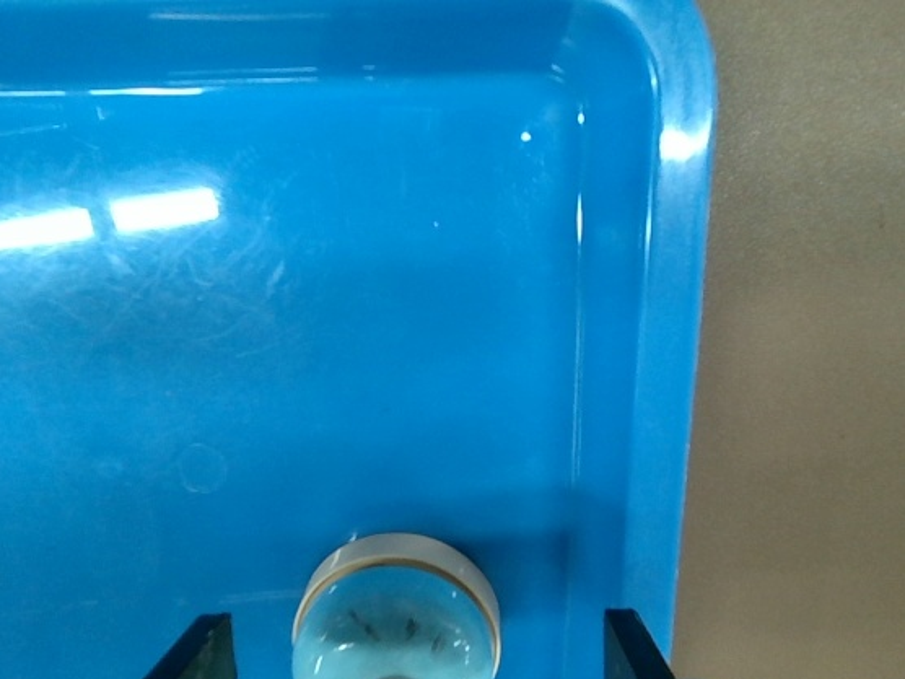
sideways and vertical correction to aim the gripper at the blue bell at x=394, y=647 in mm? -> 6 millimetres left and 7 millimetres down, then it's aligned.
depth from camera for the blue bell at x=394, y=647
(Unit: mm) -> About 165 millimetres from the camera.
